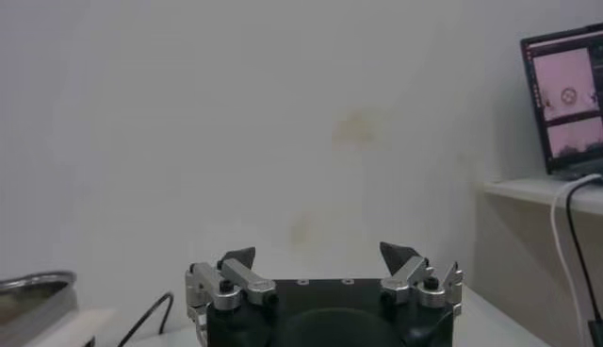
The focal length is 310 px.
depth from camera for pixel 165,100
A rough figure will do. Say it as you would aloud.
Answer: Five hundred eighty-seven millimetres.
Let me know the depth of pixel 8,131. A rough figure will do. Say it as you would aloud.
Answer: Five hundred sixty-eight millimetres.
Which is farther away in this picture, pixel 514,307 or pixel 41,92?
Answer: Pixel 514,307.
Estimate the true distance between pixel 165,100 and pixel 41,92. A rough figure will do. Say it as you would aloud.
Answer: Two hundred twenty-one millimetres.
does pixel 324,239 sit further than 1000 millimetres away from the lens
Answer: No.
